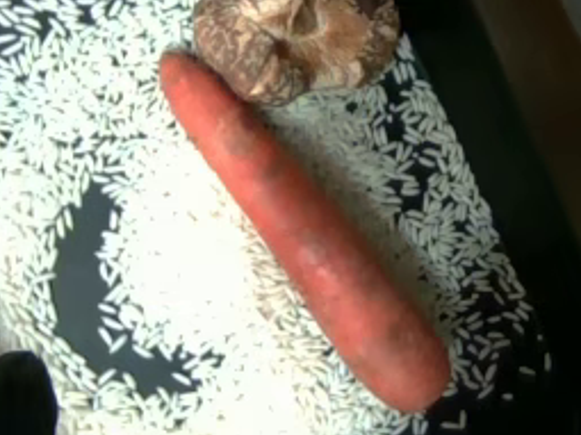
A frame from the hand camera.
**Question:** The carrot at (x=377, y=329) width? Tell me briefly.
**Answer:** A grasp on the carrot at (x=377, y=329) requires a jaw opening of about 0.9 in.

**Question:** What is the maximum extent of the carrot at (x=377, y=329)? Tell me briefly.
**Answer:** The longest visible dimension of the carrot at (x=377, y=329) is 5.3 in.

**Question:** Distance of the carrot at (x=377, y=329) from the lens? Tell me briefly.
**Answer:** In this image, the depth of the carrot at (x=377, y=329) is roughly 8.8 in.

